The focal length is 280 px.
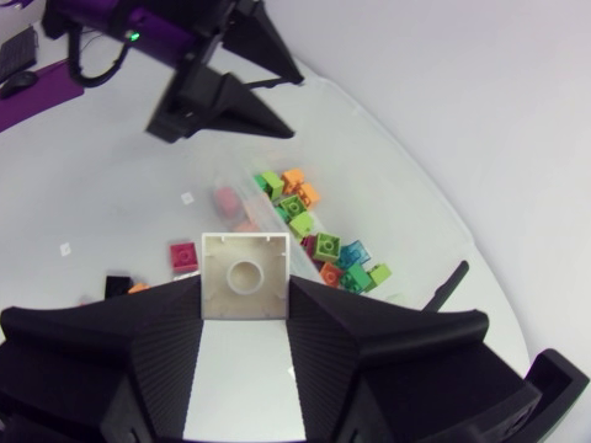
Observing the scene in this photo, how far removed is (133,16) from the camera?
0.110 meters

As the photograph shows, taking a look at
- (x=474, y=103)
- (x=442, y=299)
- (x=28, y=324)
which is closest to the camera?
(x=28, y=324)

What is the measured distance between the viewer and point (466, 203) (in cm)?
52.3

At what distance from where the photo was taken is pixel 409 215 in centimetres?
30.5

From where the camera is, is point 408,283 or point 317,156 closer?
point 408,283

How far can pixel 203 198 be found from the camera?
0.393 meters

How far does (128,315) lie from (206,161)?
16.14 inches

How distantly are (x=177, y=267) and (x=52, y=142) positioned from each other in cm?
36.6

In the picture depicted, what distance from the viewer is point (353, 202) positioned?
36.5 cm

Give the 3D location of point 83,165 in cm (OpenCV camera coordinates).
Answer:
(-34.4, -9.0, 35.6)

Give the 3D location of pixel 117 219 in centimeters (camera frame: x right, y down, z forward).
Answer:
(-24.6, 0.0, 33.5)

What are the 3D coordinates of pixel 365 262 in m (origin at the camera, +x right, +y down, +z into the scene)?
(0.096, 0.056, 0.375)

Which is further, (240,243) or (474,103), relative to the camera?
(474,103)

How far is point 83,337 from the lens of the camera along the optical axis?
0.111 ft

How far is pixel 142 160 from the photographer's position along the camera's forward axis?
394mm

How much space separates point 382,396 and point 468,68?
561 mm

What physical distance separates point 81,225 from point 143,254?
0.357ft

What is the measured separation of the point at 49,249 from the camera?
0.278 meters

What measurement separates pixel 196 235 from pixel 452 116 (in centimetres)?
51.6

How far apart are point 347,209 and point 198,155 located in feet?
0.824

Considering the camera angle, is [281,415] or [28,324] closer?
[28,324]

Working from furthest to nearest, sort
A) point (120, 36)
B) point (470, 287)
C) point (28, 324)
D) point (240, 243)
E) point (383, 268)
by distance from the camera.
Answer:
point (470, 287) → point (383, 268) → point (120, 36) → point (240, 243) → point (28, 324)

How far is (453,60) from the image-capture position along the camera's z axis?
15.95 inches
